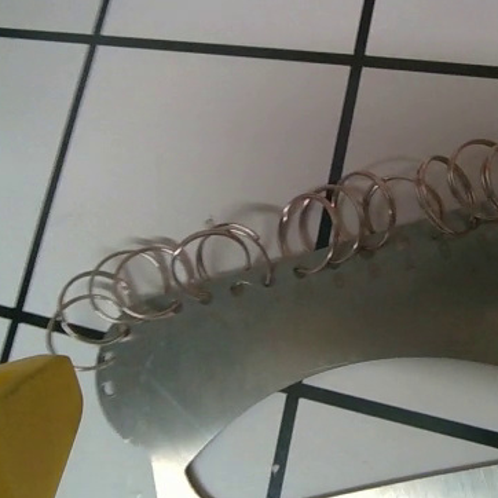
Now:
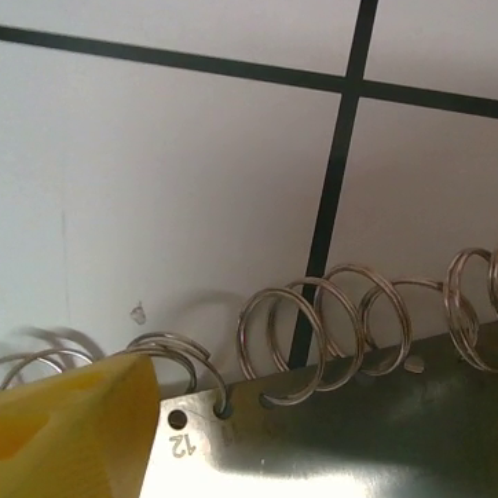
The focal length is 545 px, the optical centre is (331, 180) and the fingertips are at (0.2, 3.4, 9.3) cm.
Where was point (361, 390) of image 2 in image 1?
[363, 260]
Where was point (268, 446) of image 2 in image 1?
[298, 304]
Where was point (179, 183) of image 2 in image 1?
[237, 132]
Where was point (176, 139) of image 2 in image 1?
[235, 103]
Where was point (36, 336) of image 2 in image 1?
[139, 243]
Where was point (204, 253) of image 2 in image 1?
[255, 176]
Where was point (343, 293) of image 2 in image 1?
[352, 194]
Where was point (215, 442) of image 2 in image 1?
[263, 303]
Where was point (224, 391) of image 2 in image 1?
[269, 267]
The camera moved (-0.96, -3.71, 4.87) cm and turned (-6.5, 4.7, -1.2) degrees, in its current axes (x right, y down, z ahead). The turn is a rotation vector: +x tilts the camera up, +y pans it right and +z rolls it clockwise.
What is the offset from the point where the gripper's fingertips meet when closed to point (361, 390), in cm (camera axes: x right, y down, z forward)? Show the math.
Same point in image 1: (363, 260)
Lens distortion: small
With the camera's turn undone = (363, 260) rotated by (6.5, -4.7, 1.2) degrees = (317, 198)
Shift in y = 198 - 390 = -192 px
Pixels from centre = 198 - 180 = 18 px
Depth = (focal length · move down - pixels from centre · move ahead) / shift = (545 · (-3.71) - 18 · 4.87) / (-192) = (-2021.95 - 87.66) / (-192) = -2109.61 / (-192) = 11.0 cm
Right of the camera = (x - centre x) · depth / focal length = (361 - 331) · 11.0 / 545 = 0.6 cm
Down from the camera = (y - centre y) · depth / focal length = (390 - 180) · 11.0 / 545 = 4.2 cm
Offset = (right, down, depth) - fingertips = (0.6, 4.2, 11.0) - (0.2, 3.4, 9.3) = (0.4, 0.8, 1.7) cm
Between the fingers? maybe
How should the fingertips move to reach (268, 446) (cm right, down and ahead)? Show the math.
Same point in image 1: (298, 304)
Lens distortion: small
With the camera's turn undone = (298, 304) rotated by (6.5, -4.7, 1.2) degrees = (252, 240)
Shift in y = 240 - 446 = -206 px
Pixels from centre = 240 - 180 = 60 px
Depth = (focal length · move down - pixels from centre · move ahead) / shift = (545 · (-3.71) - 60 · 4.87) / (-206) = (-2021.95 - 292.2) / (-206) = -2314.15 / (-206) = 11.2 cm
Right of the camera = (x - centre x) · depth / focal length = (268 - 331) · 11.2 / 545 = -1.3 cm
Down from the camera = (y - centre y) · depth / focal length = (446 - 180) · 11.2 / 545 = 5.5 cm
Offset = (right, down, depth) - fingertips = (-1.3, 5.5, 11.2) - (0.2, 3.4, 9.3) = (-1.5, 2.1, 1.9) cm
Between the fingers? no
